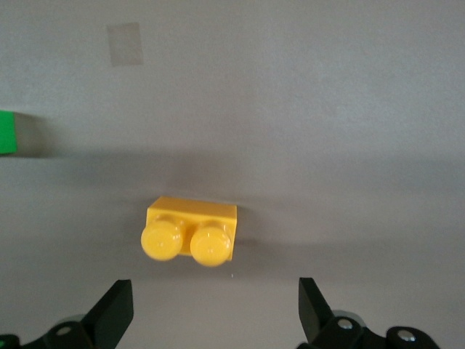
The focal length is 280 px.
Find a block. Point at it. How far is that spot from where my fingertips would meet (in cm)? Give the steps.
Where the fingertips would meet: pixel (217, 284), depth ≈ 16.4 cm
Block: pixel (183, 227), depth ≈ 19.2 cm
Ahead = object depth − fingertip depth = 19.2 − 16.4 = 2.8 cm
Right of the fingertips ≈ -2.5 cm
Down from the fingertips ≈ -2.9 cm
Distance = √(ahead² + right² + down²) = √(2.8² + (-2.5)² + (-2.9)²) = 4.7 cm
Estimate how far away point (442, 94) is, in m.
0.22
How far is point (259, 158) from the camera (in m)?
0.22
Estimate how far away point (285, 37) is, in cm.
21.0
